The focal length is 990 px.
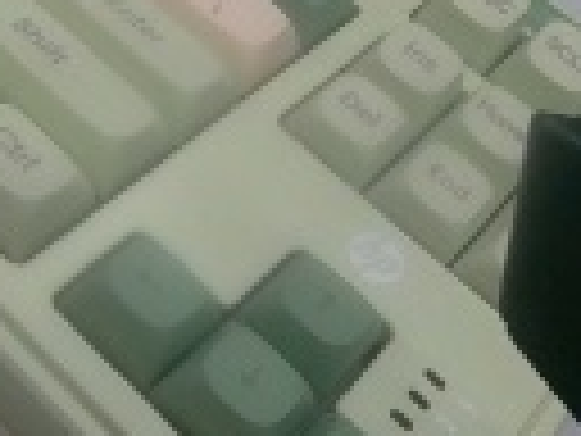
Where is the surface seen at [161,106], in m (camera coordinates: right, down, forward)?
(-0.022, -0.019, 0.164)

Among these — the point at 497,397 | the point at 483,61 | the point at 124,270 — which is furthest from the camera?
the point at 483,61

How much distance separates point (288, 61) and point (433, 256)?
4.4 cm

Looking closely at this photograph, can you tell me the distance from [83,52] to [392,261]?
0.062 metres

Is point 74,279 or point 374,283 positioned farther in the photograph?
point 374,283

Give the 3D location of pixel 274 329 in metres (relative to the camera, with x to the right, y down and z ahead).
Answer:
(-0.003, 0.016, 0.148)

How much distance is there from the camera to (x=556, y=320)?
9.8 cm

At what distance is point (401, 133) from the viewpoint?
0.182 m

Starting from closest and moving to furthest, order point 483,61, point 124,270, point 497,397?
point 124,270
point 497,397
point 483,61

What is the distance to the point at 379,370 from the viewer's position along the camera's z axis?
15.7 centimetres

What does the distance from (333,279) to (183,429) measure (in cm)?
3.5

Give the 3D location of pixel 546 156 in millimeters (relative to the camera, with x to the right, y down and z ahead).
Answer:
(23, -6, 98)

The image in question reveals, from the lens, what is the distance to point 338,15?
194 mm

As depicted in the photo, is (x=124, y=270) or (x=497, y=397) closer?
(x=124, y=270)

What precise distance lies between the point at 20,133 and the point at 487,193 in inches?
3.20

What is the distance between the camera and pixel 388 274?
0.550ft

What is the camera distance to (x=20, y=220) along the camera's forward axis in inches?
5.56

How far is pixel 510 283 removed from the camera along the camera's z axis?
0.345ft

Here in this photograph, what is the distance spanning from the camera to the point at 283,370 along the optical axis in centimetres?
14.2

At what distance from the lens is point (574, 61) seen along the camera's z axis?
20.3 centimetres

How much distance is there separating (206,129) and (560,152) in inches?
3.28

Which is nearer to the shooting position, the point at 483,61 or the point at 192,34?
the point at 192,34

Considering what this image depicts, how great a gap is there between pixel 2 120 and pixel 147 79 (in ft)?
0.093
